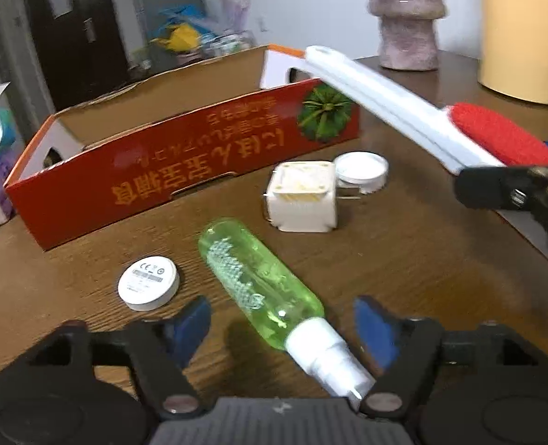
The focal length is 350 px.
Prompt: Depth-wise, how much farther is the spot at (108, 236) than the spot at (245, 301)?
Response: 10.7 centimetres.

Prompt: How far into the scene is the spot at (280, 14), counting from the camera?
Response: 141.5 centimetres.

Prompt: is the spot at (485, 416) more distant from the lens than the spot at (369, 92)
(yes/no)
Response: No.

